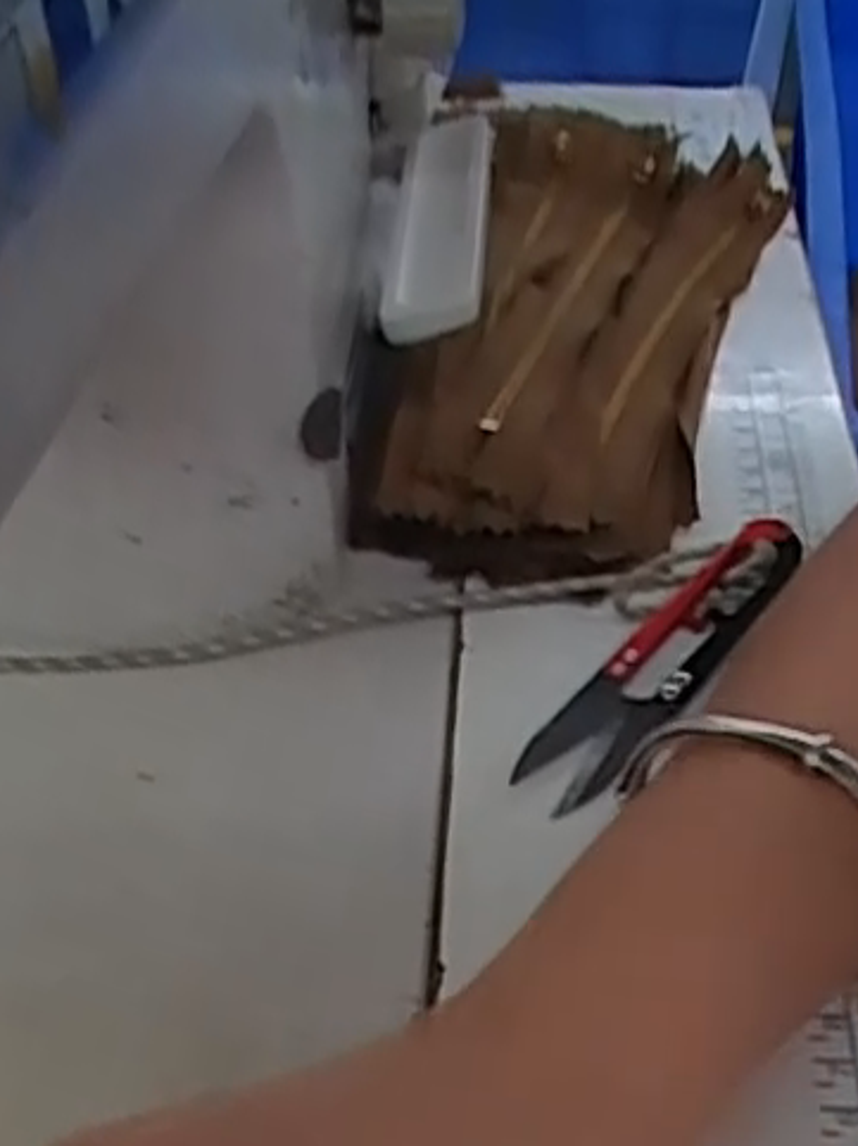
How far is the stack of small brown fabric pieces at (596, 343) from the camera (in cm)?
47.4
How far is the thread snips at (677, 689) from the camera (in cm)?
36.2
